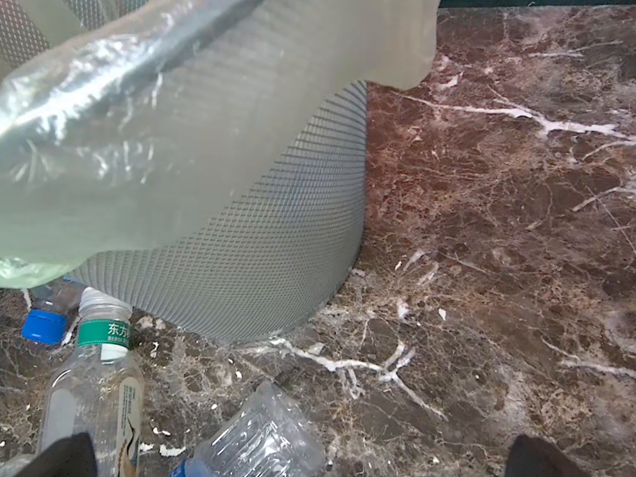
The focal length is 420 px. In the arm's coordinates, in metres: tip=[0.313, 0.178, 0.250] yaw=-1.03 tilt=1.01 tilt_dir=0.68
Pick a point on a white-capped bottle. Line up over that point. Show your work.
White-capped bottle: pixel (94, 396)
Going straight down, the gripper lands at: (367, 475)
Gap right in the picture ≈ -0.183 m
Gap up in the picture ≈ 0.047 m
Picture right, in the arm's axes = (cos(yaw), sin(yaw)) = (cos(-1.03), sin(-1.03)) = (0.515, -0.857)
Picture up, in the arm's axes = (-sin(yaw), cos(yaw)) = (0.857, 0.515)
Move = gap right × picture right + gap up × picture up = -0.183 × (0.515, -0.857) + 0.047 × (0.857, 0.515) = (-0.054, 0.181) m
Target = tip + move = (0.313, 0.178) + (-0.054, 0.181) = (0.259, 0.359) m
Distance to move = √((-0.054)² + 0.181²) = 0.189 m
Lined up to begin with (within 0.02 m)? 0.189 ≥ 0.02, so no
